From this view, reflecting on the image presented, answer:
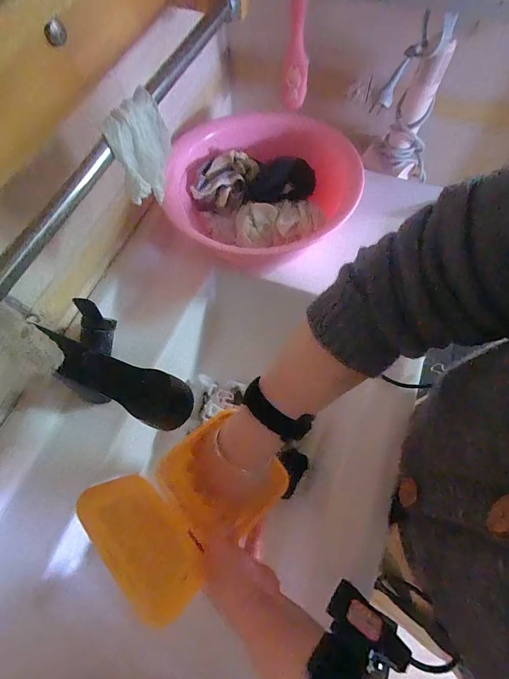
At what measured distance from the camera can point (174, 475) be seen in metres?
0.422

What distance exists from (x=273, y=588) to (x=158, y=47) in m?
0.609

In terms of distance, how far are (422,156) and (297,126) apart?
234 millimetres

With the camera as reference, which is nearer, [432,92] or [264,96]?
[432,92]

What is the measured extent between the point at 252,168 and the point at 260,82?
0.213 m

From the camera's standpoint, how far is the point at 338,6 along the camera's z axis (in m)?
0.450

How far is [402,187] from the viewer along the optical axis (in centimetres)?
57.4

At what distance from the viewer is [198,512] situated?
0.408m

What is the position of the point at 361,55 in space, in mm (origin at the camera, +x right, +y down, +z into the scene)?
(171, -453, 560)

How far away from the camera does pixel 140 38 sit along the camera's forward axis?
407 mm

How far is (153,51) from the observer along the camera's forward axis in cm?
42.9

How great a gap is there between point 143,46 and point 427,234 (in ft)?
1.366

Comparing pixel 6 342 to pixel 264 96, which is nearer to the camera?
pixel 6 342

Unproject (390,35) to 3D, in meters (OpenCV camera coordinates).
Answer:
(0.191, -0.426, 0.492)

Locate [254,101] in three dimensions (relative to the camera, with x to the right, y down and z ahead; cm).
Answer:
(-0.1, -47.4, 69.7)

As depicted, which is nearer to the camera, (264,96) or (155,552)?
(155,552)

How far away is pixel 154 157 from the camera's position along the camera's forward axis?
342 mm

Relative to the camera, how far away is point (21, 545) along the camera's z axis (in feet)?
1.431

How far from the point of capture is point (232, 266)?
544 millimetres

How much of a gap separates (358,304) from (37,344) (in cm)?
24.7

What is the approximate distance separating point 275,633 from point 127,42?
61.0 cm

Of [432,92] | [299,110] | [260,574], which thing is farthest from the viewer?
[299,110]

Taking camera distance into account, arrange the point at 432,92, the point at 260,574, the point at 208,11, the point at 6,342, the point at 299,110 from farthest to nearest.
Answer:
1. the point at 299,110
2. the point at 432,92
3. the point at 208,11
4. the point at 260,574
5. the point at 6,342
